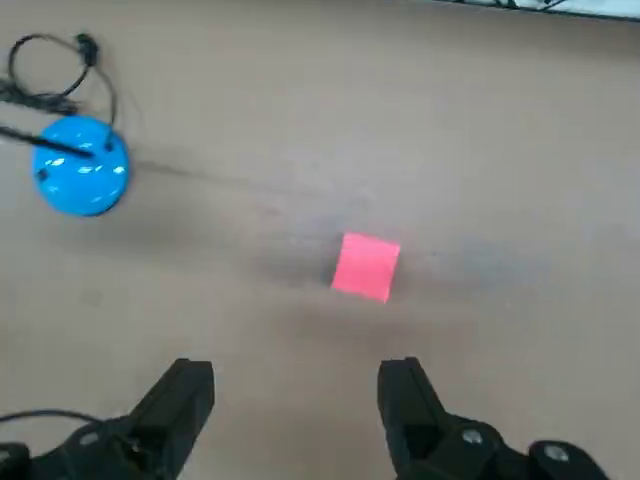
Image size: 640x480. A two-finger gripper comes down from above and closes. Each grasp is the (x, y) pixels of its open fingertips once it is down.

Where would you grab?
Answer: [[330, 254], [398, 272]]

